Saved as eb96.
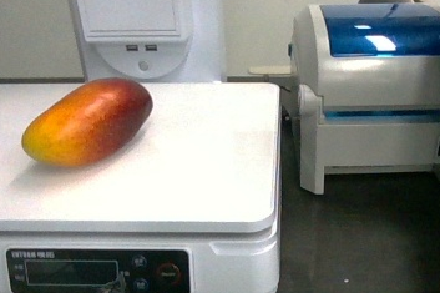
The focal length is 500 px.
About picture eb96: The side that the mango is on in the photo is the left.
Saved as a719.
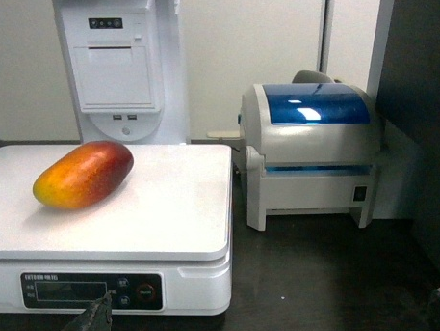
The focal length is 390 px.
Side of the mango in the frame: left.
